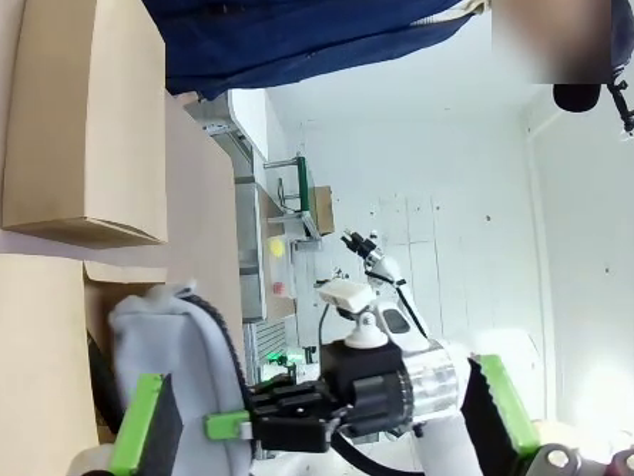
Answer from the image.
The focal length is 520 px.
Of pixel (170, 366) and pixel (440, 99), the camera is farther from pixel (440, 99).
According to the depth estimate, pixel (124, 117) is 17.4in from the camera.
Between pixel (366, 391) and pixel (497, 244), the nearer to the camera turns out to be pixel (366, 391).
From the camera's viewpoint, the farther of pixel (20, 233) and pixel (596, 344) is pixel (596, 344).
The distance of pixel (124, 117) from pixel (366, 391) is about 12.9in.
